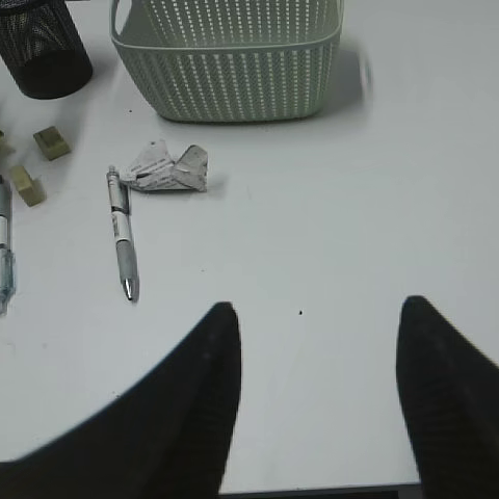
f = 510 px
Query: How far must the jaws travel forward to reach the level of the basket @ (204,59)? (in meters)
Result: About 0.36 m.
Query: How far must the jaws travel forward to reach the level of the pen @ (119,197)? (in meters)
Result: About 0.32 m.
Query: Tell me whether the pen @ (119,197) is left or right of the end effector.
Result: left
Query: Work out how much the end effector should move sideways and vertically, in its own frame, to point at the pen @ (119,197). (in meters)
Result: It's 0.17 m left and 0.08 m down in the gripper's frame.
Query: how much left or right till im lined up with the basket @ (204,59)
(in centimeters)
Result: My estimate is 9 cm left.
